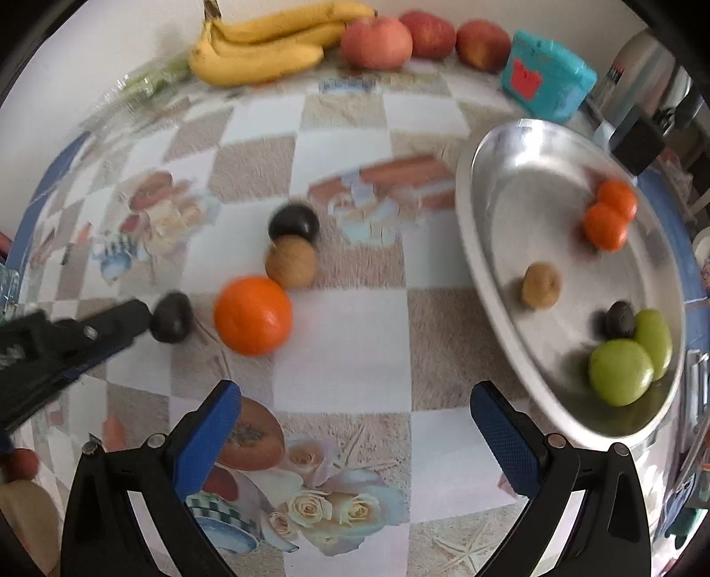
Input: Work out how far the spot at [579, 333] is from the camera's viewpoint. I need it in centimeters.
Output: 12.6 centimeters
Input: Please determine whether the brown kiwi located at [290, 262] is closer to the camera than the steel tray located at [510, 177]. Return a boolean.
Output: True
Input: i need the depth for the spot at [381, 250]
I need it in centimeters.
Output: 14.4 centimeters
Input: The spot at [436, 306] is less than 6 centimeters from camera, true? Return a boolean.
Output: False
Input: Report the depth value at the spot at [304, 376]. I need it in centimeters.
Output: 12.7 centimeters
